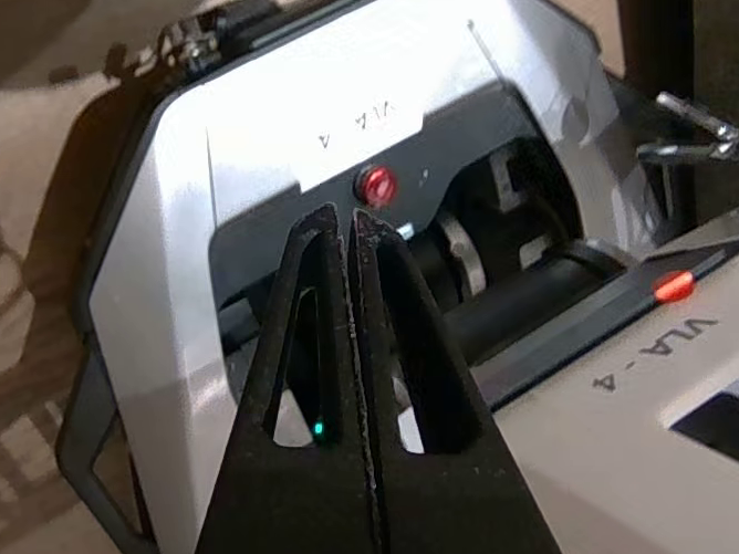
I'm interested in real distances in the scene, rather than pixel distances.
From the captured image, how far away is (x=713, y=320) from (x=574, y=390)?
7.3 cm

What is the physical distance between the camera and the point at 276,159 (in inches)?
20.23

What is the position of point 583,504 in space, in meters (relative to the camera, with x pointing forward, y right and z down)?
(0.284, 0.079, 0.085)

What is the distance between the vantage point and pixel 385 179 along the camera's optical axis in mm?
555

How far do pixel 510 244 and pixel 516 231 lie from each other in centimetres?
1.5

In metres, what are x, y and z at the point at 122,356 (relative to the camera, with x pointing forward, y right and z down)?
(0.530, -0.188, 0.060)

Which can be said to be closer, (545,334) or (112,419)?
(545,334)

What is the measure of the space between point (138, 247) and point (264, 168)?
0.11 meters

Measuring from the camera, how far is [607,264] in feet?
1.58

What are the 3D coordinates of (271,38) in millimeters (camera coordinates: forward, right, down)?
(498, -70, -169)

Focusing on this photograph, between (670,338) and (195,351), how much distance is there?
33.2 cm

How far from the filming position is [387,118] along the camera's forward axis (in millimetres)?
545

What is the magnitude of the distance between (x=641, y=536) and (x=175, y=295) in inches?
14.08

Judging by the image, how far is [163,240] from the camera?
497mm

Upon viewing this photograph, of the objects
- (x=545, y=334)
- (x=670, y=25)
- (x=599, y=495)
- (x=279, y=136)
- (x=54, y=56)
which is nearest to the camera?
(x=599, y=495)

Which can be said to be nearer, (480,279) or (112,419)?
(112,419)

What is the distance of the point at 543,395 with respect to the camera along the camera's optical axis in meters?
0.35

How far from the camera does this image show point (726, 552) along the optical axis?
239mm

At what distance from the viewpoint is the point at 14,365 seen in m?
0.77

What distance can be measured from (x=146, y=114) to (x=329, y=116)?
130 millimetres

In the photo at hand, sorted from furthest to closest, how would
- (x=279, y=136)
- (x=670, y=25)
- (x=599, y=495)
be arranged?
(x=670, y=25) → (x=279, y=136) → (x=599, y=495)

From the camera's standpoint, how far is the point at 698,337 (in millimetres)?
348

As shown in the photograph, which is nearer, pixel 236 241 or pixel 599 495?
pixel 599 495
